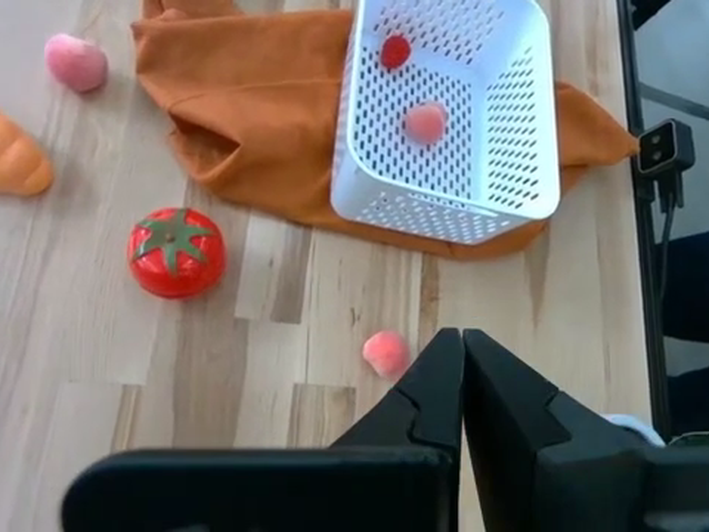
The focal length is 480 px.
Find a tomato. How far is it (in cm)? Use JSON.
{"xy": [175, 244], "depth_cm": 27.1}
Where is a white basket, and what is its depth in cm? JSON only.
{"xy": [492, 161], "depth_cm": 40.4}
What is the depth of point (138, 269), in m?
0.271
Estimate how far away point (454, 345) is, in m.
0.096
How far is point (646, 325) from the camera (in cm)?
45.8
